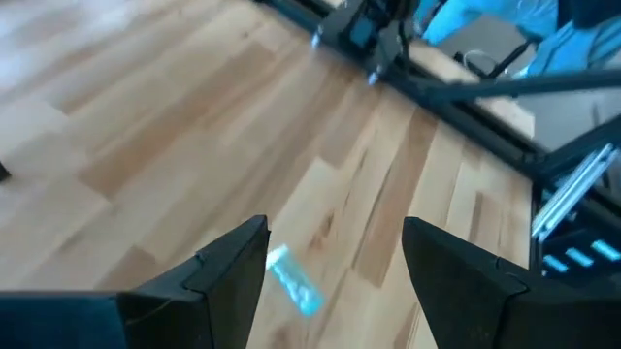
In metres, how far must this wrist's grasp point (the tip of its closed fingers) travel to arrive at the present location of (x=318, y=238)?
0.222

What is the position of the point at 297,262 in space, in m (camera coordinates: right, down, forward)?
(-0.015, 0.083, 0.305)

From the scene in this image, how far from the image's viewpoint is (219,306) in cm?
6.2

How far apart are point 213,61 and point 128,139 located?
15.2 cm

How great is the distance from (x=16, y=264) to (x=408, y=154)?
41.6 centimetres

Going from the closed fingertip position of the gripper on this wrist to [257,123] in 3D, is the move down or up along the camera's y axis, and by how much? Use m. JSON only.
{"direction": "up", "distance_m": 0.082}

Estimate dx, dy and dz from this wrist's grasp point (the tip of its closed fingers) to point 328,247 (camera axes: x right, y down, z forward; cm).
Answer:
(0.6, 5.4, 21.6)

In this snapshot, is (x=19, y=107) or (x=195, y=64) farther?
(x=195, y=64)

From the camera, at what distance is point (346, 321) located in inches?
11.58

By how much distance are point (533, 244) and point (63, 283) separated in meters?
0.531

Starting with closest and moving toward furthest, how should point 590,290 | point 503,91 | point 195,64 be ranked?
point 195,64 → point 503,91 → point 590,290

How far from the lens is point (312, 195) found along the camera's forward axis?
0.350 meters

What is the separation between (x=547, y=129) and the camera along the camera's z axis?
2264 millimetres

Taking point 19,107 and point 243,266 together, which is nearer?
point 243,266

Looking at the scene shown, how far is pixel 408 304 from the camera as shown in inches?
12.75

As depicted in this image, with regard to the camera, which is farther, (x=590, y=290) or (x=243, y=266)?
(x=590, y=290)

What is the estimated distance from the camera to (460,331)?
0.075m

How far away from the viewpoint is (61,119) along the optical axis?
297mm

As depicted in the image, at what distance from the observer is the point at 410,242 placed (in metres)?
0.100

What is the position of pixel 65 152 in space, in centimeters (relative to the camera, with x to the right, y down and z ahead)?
(-22.5, -2.2, 28.3)

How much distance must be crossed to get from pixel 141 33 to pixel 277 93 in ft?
0.589

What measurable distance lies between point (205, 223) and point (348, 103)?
0.260 m

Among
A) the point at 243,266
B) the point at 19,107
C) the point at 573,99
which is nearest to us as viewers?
the point at 243,266

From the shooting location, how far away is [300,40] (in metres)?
0.478

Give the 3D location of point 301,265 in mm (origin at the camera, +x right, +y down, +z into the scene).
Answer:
(-11, 86, 306)

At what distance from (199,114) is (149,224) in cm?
13.5

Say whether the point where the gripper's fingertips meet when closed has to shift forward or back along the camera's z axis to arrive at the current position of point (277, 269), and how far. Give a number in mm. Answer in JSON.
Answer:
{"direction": "forward", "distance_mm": 185}
